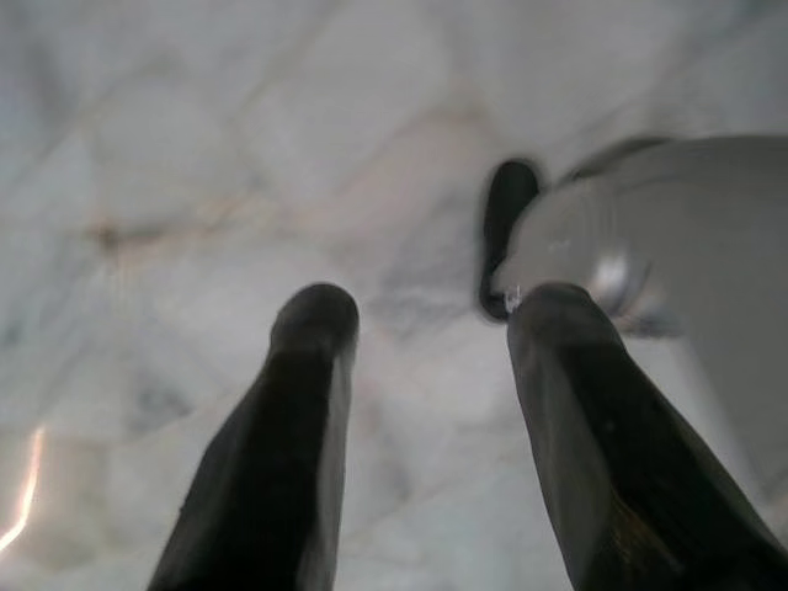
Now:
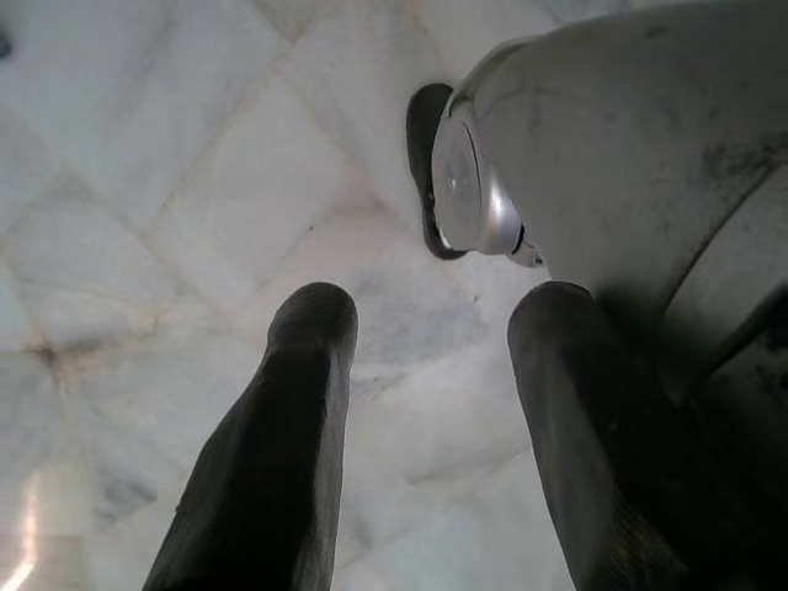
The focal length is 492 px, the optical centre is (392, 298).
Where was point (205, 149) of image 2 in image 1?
[306, 35]
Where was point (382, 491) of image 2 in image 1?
[429, 436]
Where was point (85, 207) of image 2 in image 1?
[175, 84]
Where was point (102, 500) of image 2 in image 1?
[136, 407]
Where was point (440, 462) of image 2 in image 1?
[495, 410]
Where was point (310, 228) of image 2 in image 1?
[400, 131]
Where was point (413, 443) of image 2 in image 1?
[470, 385]
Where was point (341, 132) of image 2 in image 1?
[447, 32]
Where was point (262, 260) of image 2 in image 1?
[345, 160]
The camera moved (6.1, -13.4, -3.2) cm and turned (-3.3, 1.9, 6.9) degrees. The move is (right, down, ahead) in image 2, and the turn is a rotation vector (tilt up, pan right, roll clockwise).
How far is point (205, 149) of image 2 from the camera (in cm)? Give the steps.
Same point in image 1: (306, 35)
Lens distortion: small
Without the rotation = (306, 35) rotated by (3.3, -1.9, -6.9) degrees = (252, 9)
Disparity in y = 9 - 149 = -140 px
Pixels from centre = 9 - 298 = -289 px
Depth = (focal length * move down - pixels from centre * move ahead) / disparity = (492 * (-13.4) - (-289) * (-3.2)) / (-140) = (-6592.8 - 924.8) / (-140) = -7517.6 / (-140) = 53.7 cm
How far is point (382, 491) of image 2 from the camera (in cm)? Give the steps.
Same point in image 1: (429, 436)
Lens distortion: small
Without the rotation = (429, 436) rotated by (3.3, -1.9, -6.9) degrees = (427, 401)
Disparity in y = 401 - 491 = -90 px
Pixels from centre = 401 - 298 = 103 px
Depth = (focal length * move down - pixels from centre * move ahead) / disparity = (492 * (-13.4) - 103 * (-3.2)) / (-90) = (-6592.8 - (-329.6)) / (-90) = -6263.2 / (-90) = 69.6 cm
